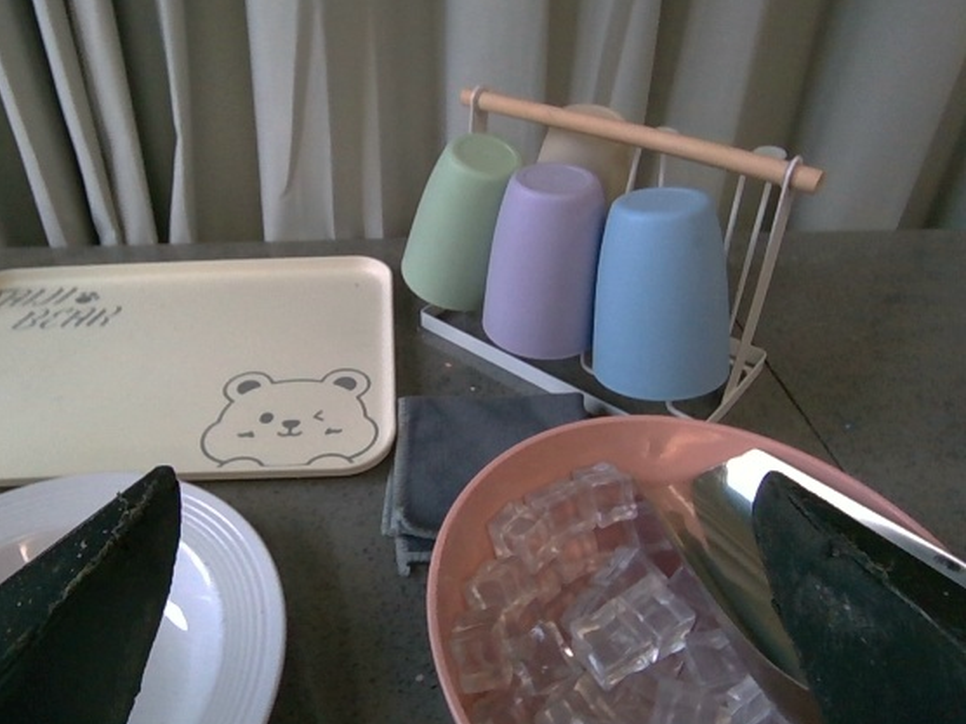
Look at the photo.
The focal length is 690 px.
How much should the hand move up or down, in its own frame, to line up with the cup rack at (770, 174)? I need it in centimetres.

4.3 cm down.

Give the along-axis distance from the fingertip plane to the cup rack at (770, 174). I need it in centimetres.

About 29.6 cm.

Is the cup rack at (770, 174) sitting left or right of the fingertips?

Right.

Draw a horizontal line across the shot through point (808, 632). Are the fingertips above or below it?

Above.

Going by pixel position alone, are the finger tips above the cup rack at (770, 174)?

No.

